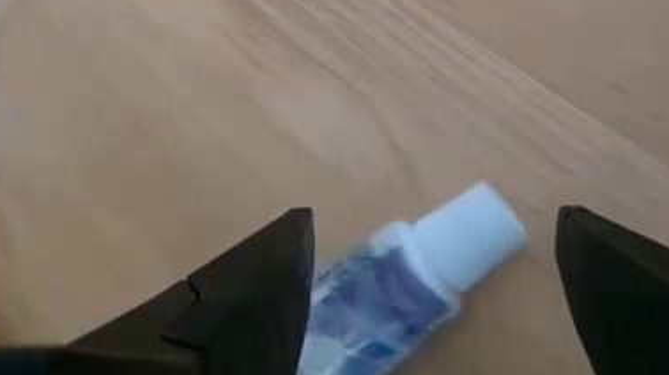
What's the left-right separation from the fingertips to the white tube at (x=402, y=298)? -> left by 0.6 cm
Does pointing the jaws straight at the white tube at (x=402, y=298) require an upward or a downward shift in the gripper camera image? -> down
